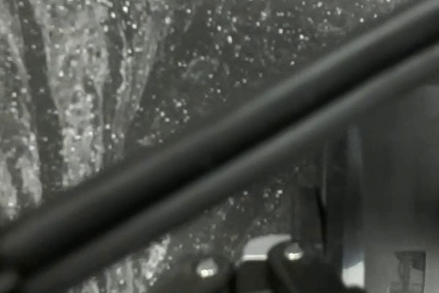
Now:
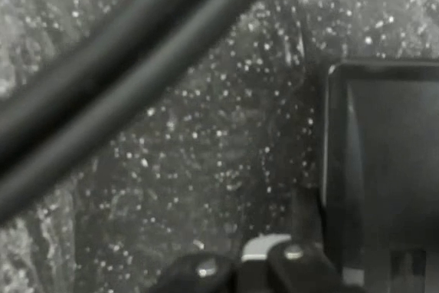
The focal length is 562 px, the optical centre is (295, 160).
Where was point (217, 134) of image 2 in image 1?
[299, 41]
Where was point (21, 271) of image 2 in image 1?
[89, 98]
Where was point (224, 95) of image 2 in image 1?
[317, 9]
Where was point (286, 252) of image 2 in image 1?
on the gripper
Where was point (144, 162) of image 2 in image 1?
[229, 42]
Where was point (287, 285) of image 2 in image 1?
on the gripper
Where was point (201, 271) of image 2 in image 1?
on the gripper
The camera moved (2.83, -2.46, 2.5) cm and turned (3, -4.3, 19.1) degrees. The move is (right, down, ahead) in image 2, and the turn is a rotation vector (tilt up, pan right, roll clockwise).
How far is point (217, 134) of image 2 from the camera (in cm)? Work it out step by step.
Same point in image 1: (299, 41)
Lens distortion: small
Corrected for the turn = (299, 41) rotated by (-3, 4.3, -19.1) degrees = (306, 69)
Parallax in x = 306 - 217 = 89 px
Pixels from centre = 306 - 295 = 11 px
Depth = (focal length * move right - pixels from centre * move ahead) / parallax = (562 * 2.83 - 11 * 2.5) / 89 = (1590.46 - 27.5) / 89 = 1562.96 / 89 = 17.6 cm
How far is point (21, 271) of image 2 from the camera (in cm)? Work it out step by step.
Same point in image 1: (89, 98)
Lens distortion: small
Corrected for the turn = (89, 98) rotated by (-3, 4.3, -19.1) degrees = (131, 190)
Parallax in x = 131 - 21 = 110 px
Pixels from centre = 131 - 295 = -164 px
Depth = (focal length * move right - pixels from centre * move ahead) / parallax = (562 * 2.83 - (-164) * 2.5) / 110 = (1590.46 - (-410)) / 110 = 2000.46 / 110 = 18.2 cm
